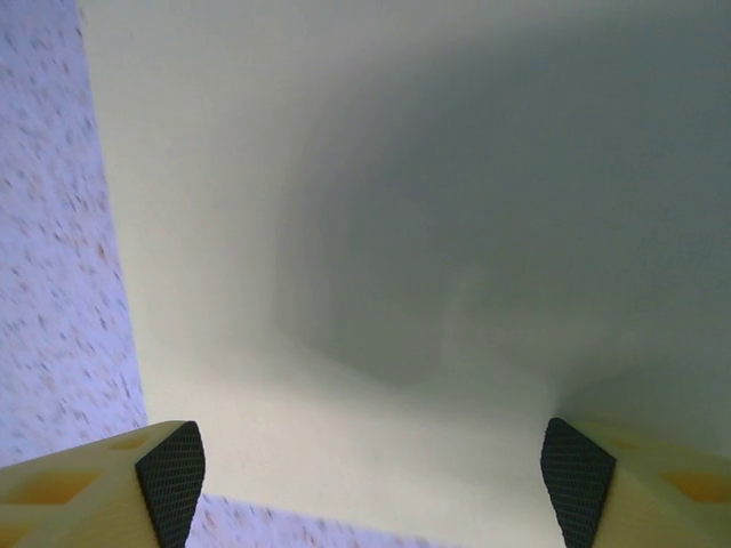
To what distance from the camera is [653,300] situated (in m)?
0.085

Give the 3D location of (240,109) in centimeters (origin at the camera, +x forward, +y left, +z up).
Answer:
(11.6, 3.3, 4.4)

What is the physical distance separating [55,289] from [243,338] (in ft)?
0.279

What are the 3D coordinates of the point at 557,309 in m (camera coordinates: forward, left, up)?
(0.092, -0.039, -0.006)

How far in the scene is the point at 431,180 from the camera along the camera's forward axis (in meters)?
0.099

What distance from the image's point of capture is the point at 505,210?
0.306ft

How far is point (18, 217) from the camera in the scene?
0.162 m

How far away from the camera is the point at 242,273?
12.4 centimetres

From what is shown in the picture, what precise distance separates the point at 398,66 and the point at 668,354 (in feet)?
0.265

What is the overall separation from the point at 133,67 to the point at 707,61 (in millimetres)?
139

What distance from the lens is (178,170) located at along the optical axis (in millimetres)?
128

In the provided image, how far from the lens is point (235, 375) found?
131 millimetres

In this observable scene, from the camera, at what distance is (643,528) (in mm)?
62

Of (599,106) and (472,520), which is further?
(472,520)

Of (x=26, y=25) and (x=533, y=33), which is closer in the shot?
(x=533, y=33)

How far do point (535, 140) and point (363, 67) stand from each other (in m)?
0.042

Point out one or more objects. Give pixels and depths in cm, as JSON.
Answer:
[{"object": "sheet", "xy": [343, 171], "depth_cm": 10.7}]
